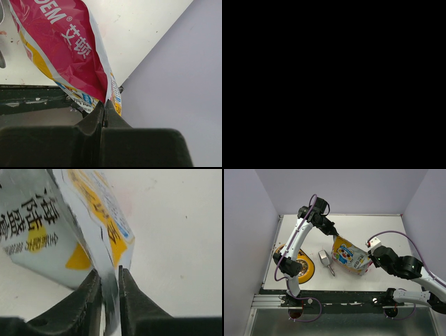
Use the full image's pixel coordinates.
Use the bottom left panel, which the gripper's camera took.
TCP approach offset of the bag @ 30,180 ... 6.5 cm
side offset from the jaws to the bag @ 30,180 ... 5.7 cm to the left
